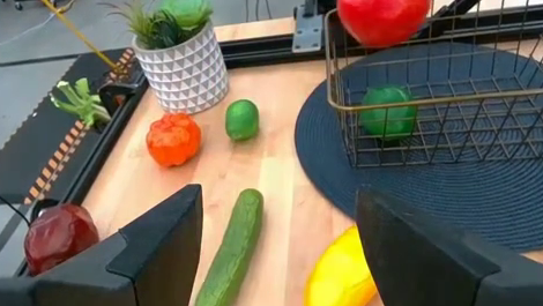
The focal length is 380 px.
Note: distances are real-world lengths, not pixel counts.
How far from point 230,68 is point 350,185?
35.4 cm

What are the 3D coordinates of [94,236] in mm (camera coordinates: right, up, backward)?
(-208, -98, -426)

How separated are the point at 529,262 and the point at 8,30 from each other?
468.0 centimetres

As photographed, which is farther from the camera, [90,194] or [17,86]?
[17,86]

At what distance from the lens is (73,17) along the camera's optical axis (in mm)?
3560

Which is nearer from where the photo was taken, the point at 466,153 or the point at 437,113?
the point at 466,153

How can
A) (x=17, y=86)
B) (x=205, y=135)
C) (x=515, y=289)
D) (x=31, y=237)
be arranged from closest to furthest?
(x=515, y=289) → (x=31, y=237) → (x=205, y=135) → (x=17, y=86)

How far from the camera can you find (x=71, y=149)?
6.394 ft

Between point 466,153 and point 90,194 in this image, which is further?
point 90,194

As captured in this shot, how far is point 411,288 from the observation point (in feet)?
0.26

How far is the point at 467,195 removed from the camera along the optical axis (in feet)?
1.39

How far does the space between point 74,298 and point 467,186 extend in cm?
45.7

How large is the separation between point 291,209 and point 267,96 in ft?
0.77

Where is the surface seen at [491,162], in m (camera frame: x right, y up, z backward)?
(0.253, -0.010, -0.449)

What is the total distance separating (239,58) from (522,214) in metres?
0.49

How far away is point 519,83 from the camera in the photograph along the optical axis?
534mm

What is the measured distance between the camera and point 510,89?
1.738ft

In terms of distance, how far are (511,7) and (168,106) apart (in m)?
0.60

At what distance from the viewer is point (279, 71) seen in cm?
66.4

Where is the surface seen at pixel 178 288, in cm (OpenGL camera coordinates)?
(-2.1, -3.0, -8.2)

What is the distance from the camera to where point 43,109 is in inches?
91.97

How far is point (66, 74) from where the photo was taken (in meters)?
2.65

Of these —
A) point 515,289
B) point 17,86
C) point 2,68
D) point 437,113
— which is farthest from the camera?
point 2,68
